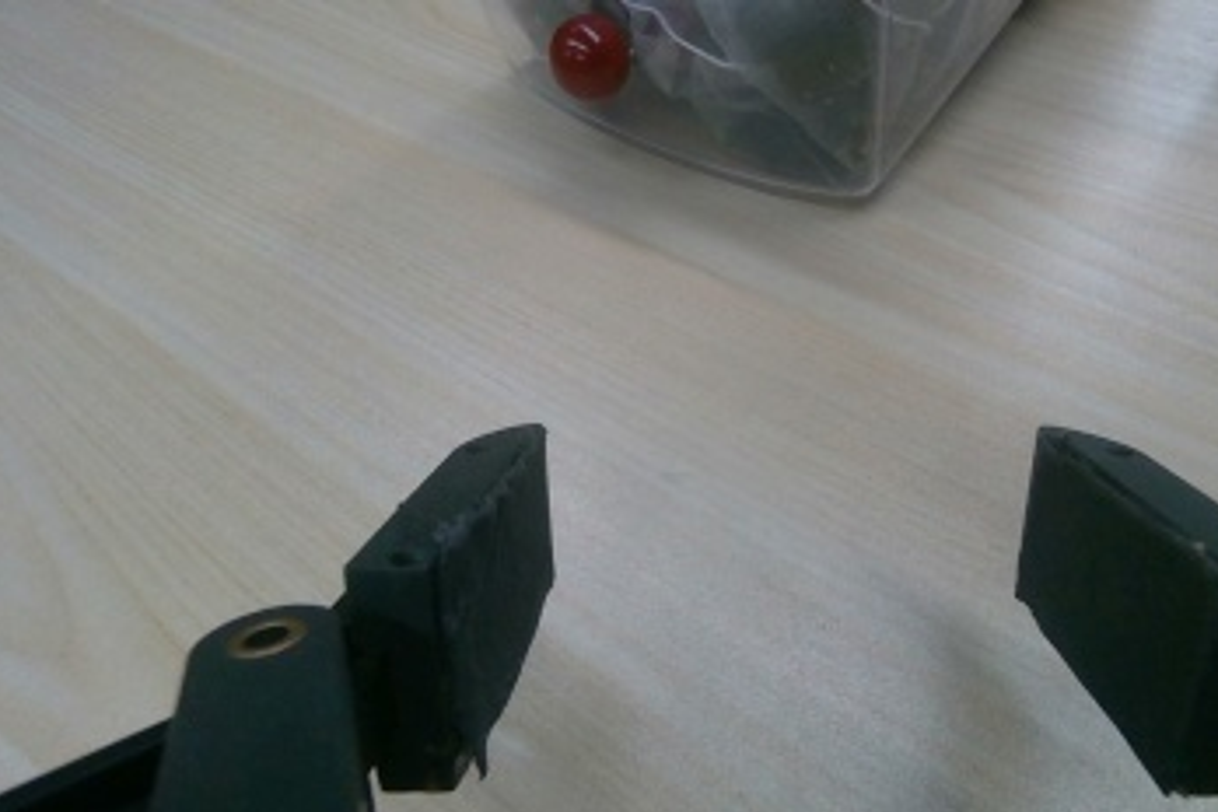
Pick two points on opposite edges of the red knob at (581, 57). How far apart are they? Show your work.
True size ≈ 1.7 cm
Endpoints: (551, 57), (631, 57)
Size in pixels = 631 - 551 = 80 px
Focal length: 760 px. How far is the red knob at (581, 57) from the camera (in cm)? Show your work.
Depth = focal length × true size / size in pixels = 760 × 1.7 / 80 = 16.1 cm
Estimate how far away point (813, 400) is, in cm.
14.7
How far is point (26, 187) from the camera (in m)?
0.197
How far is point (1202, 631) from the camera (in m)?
0.066
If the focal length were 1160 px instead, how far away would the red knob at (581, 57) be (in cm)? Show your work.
Depth = focal length × true size / size in pixels = 1160 × 1.7 / 80 = 24.6 cm
